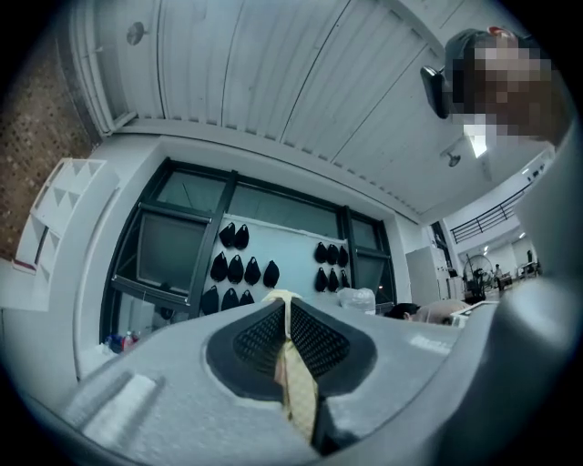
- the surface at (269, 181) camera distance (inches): 68.2
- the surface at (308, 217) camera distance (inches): 75.2
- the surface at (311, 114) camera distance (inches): 46.4
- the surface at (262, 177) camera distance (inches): 66.2
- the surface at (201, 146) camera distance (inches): 49.3
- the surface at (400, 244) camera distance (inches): 74.1
